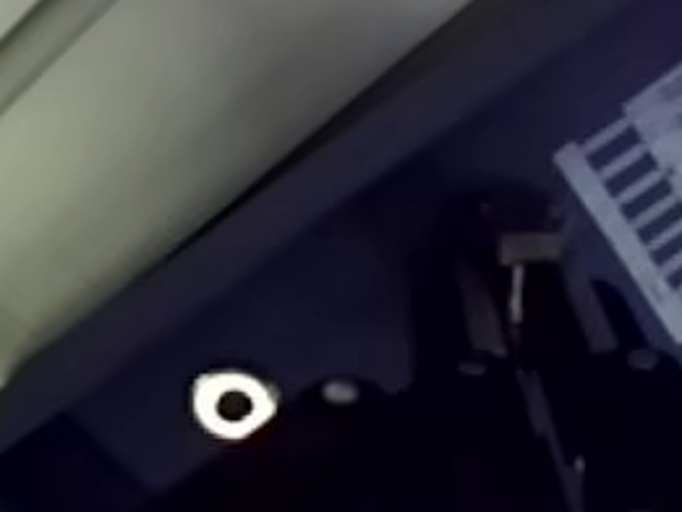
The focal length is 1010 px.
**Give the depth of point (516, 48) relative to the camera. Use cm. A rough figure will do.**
15

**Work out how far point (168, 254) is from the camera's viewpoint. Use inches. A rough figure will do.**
7

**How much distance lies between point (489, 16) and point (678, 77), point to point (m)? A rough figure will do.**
0.03

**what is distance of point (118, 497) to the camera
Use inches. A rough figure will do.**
8

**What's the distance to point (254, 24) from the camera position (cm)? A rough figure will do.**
17

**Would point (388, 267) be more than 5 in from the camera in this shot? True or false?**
true

